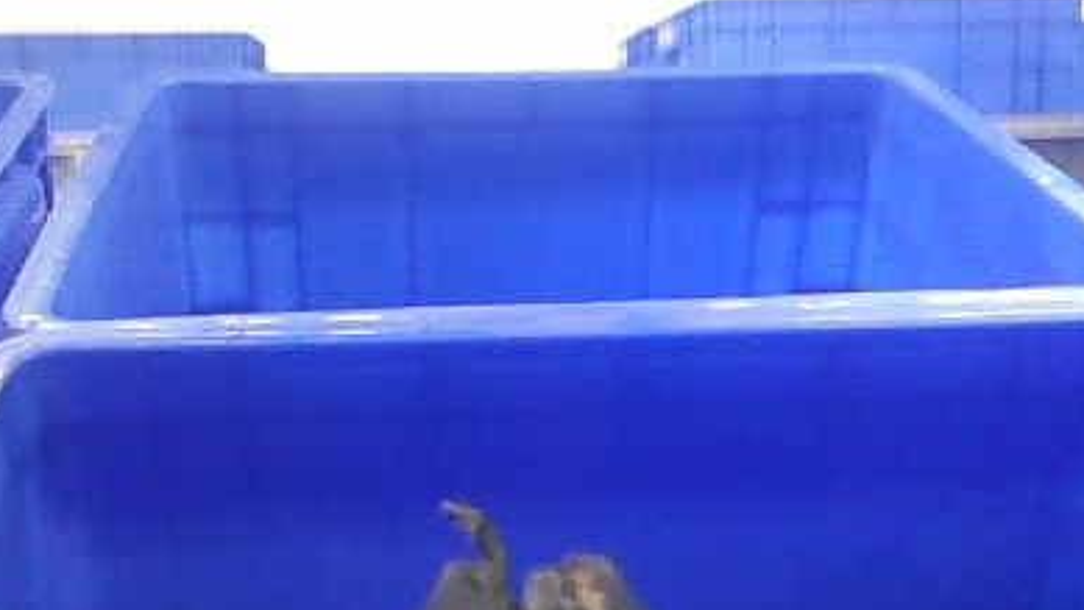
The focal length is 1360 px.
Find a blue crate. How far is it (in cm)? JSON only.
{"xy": [246, 193], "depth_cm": 76.3}
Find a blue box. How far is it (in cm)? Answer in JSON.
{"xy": [190, 513], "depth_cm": 46.9}
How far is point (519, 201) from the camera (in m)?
0.78
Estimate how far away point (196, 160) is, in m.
0.75
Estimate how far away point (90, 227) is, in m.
0.55
